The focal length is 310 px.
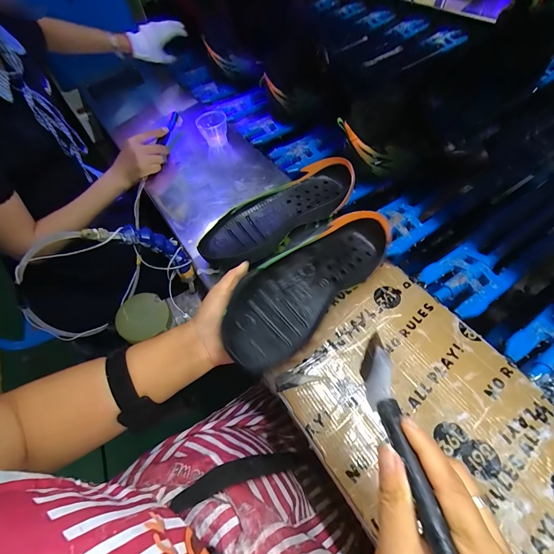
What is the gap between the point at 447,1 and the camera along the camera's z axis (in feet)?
4.362

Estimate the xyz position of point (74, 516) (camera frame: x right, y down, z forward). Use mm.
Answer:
(-115, 137, 176)

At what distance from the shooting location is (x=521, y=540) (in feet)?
0.881

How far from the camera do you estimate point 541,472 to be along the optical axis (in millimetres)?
292

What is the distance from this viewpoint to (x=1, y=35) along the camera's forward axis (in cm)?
47.3

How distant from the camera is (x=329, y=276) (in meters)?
0.398

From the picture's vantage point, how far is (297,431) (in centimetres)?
46.2

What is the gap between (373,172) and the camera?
0.562 metres

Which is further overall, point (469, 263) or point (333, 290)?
point (469, 263)

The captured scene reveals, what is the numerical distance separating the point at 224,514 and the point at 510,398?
1.036 feet

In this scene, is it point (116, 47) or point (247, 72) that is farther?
point (247, 72)

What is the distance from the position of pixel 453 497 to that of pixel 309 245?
30.3 centimetres

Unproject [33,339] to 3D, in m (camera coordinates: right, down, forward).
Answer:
(-0.570, 0.145, 0.723)

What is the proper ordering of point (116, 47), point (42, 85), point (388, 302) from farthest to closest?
point (116, 47) → point (42, 85) → point (388, 302)

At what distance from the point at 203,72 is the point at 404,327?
37.01 inches

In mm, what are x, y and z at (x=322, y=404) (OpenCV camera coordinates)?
(52, 144, 350)

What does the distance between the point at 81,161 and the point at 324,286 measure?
57.7 centimetres

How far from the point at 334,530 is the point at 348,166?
1.698 ft

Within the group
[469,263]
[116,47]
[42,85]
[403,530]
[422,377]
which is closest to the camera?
[403,530]

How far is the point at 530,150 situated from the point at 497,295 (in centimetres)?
35.7

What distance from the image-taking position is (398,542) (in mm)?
164

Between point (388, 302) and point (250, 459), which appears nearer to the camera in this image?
point (250, 459)

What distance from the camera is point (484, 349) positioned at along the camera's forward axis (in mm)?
362
